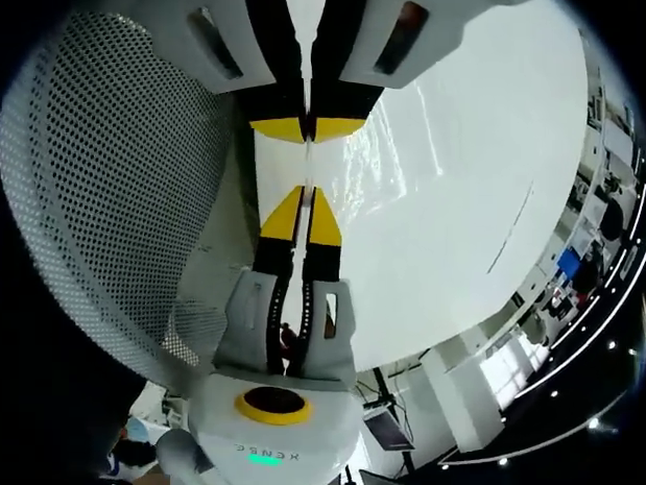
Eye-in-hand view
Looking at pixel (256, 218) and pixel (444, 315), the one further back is pixel (444, 315).
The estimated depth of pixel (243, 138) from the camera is 18.8 cm.
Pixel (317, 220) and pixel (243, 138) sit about 12.0 cm from each other.
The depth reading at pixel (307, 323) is 12.4 cm.
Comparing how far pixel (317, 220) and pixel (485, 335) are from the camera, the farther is pixel (485, 335).
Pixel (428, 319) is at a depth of 52.3 cm.
